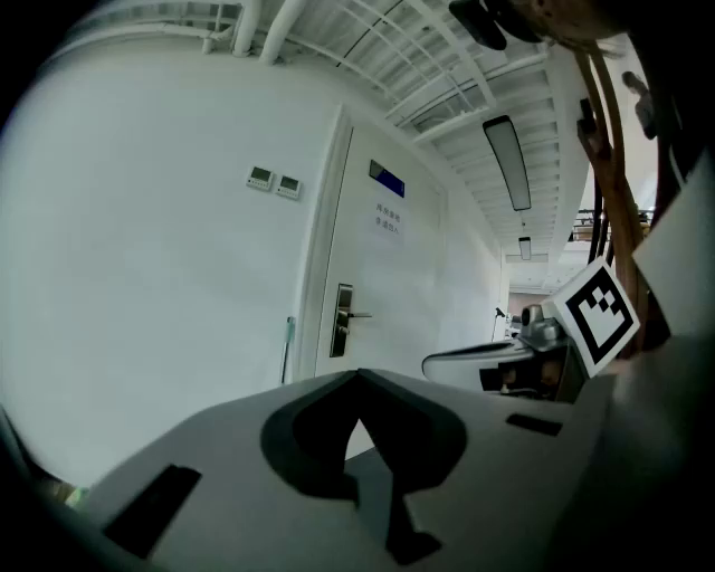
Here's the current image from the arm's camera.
The z-distance from the camera to the point at (476, 258) is 195.0 centimetres.
In camera coordinates, the point at (238, 238) has a depth of 49.1 centimetres.
The point at (473, 163) appears at a camera distance of 140.2 centimetres.
From where the picture was taken, the point at (276, 153) is about 52.7 centimetres away.
The distance between the lens and the point at (270, 190) is 53.6 centimetres.
